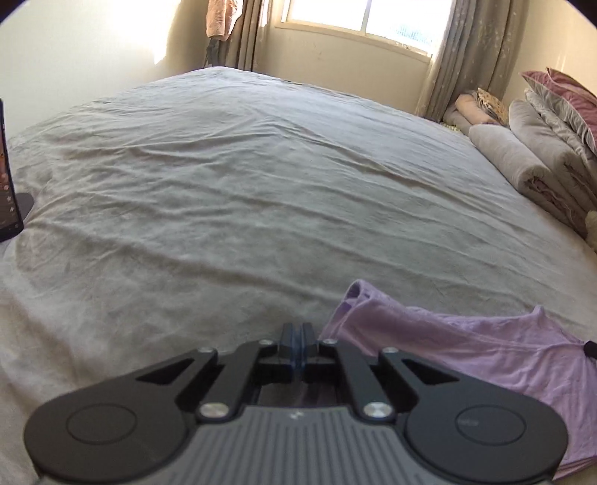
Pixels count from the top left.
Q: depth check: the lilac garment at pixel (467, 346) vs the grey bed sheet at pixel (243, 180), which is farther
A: the grey bed sheet
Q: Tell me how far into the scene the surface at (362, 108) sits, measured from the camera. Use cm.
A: roughly 96.2 cm
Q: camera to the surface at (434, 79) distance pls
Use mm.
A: roughly 1720 mm
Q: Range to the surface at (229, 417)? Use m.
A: roughly 0.058 m
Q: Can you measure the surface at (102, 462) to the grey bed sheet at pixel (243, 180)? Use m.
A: roughly 0.315 m
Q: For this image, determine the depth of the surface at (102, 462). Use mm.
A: roughly 35 mm
